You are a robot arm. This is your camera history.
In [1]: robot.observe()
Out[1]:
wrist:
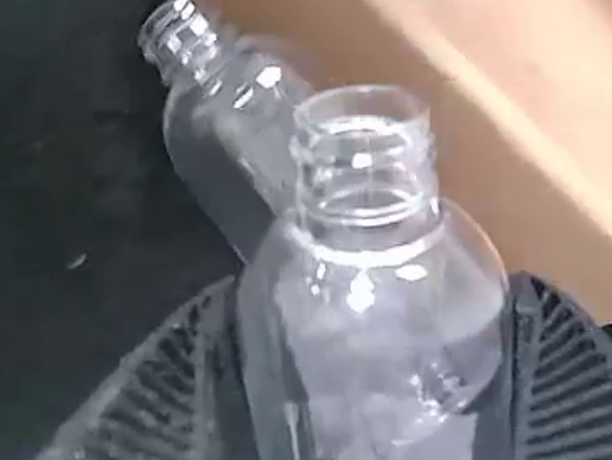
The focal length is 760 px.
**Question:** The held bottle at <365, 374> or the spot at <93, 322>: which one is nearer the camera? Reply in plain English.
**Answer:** The closer one is the held bottle at <365, 374>.

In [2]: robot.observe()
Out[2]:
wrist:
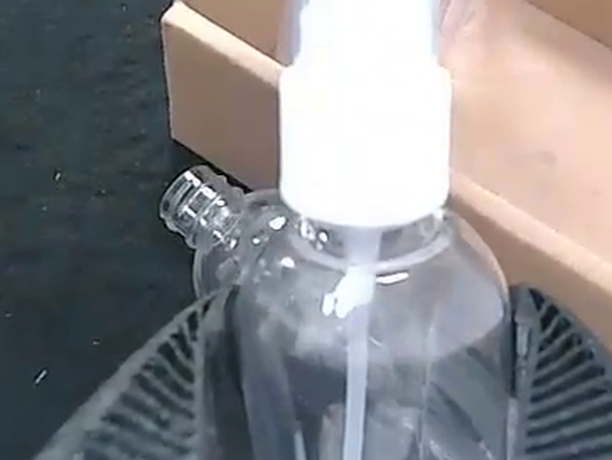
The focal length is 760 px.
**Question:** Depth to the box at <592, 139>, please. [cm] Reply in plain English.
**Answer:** 25.5 cm.

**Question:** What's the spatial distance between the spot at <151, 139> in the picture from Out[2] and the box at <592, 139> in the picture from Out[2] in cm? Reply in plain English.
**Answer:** 14.7 cm

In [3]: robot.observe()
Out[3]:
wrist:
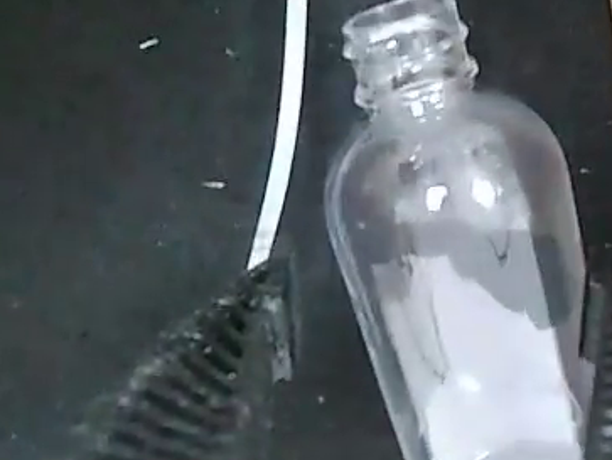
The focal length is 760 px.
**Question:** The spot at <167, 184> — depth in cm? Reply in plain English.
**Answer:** Depth: 14.8 cm.

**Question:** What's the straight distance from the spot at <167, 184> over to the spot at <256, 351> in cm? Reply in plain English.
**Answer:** Around 4.7 cm, point to point.

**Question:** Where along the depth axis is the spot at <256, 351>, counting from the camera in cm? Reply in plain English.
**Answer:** I'd say 11.4 cm.

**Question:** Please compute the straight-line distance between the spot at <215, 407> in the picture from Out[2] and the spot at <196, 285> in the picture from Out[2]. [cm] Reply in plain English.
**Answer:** approx 10.5 cm

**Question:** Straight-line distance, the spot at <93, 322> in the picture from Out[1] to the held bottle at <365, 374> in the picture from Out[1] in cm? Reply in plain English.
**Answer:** approx 8.9 cm

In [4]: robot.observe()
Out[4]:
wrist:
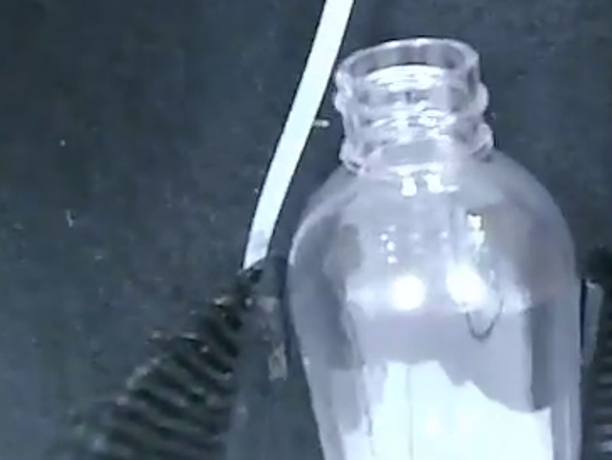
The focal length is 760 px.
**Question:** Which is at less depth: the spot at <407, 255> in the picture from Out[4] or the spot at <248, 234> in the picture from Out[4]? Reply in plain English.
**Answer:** It's the spot at <407, 255> in the picture from Out[4].

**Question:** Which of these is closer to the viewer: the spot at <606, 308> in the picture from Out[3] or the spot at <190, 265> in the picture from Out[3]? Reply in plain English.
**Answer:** The nearer one is the spot at <606, 308> in the picture from Out[3].

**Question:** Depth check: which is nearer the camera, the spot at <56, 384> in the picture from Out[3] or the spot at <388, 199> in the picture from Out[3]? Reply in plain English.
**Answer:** The nearer one is the spot at <388, 199> in the picture from Out[3].

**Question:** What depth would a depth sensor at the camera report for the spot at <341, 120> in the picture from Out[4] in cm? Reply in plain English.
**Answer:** That's 11.8 cm.

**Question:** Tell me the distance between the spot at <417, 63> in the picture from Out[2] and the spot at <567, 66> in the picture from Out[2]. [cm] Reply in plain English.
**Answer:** I get 20.2 cm.

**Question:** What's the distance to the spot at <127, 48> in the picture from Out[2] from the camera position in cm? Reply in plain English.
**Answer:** The depth is 25.3 cm.

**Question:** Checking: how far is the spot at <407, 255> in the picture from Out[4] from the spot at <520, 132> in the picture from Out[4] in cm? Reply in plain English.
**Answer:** The distance is about 2.7 cm.

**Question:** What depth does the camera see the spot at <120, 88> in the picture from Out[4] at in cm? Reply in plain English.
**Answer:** Around 12.1 cm.

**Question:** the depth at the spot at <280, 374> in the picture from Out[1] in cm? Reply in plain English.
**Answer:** Around 11.0 cm.

